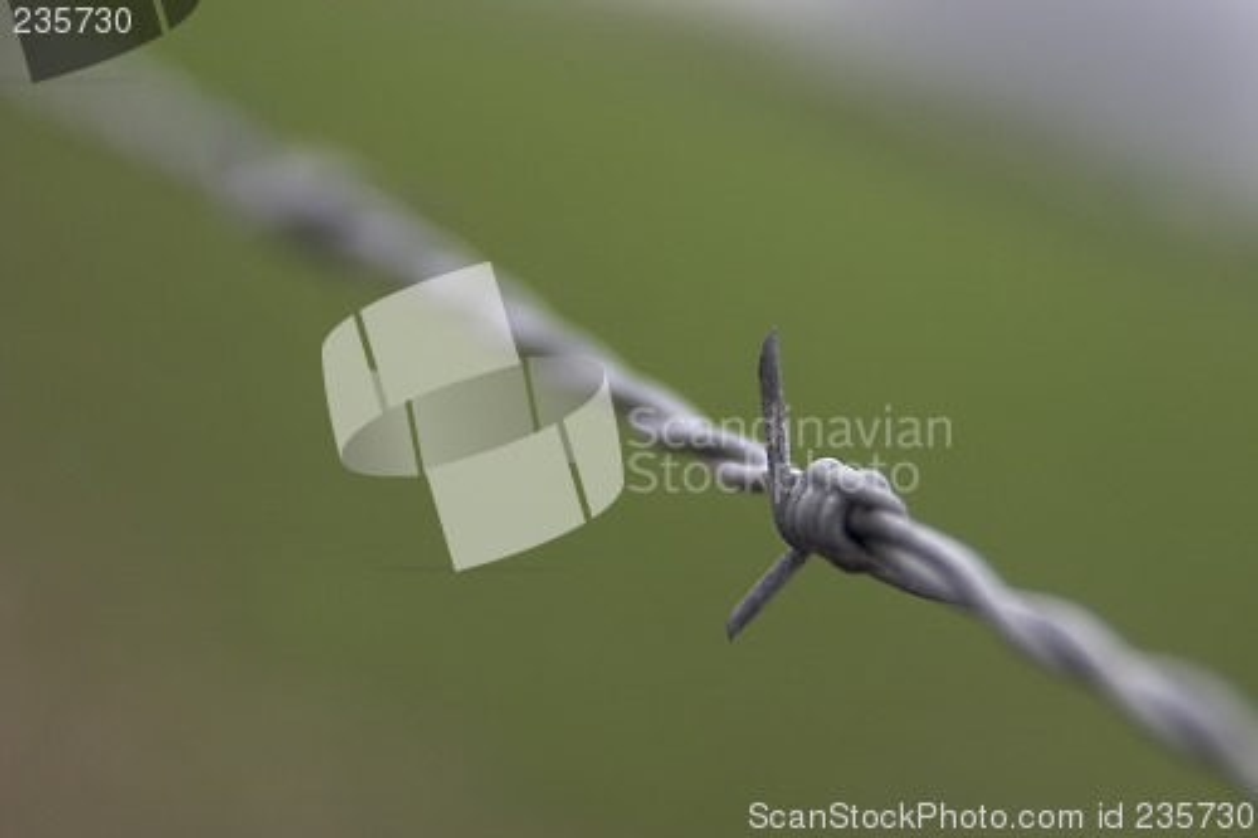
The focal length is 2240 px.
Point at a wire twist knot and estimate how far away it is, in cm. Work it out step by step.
Location: (834, 512)
Edge pixels: (778, 529), (894, 494)
Apparent span = √((894 - 778)² + (529 - 494)²) = 121 px
Real span ≈ 1.1 cm
Distance from the camera = focal length × real span / apparent span = 2240 × 1.1 / 121 = 20.4 cm
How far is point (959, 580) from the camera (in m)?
0.193
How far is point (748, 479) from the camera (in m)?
0.223
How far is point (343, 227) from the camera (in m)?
0.259
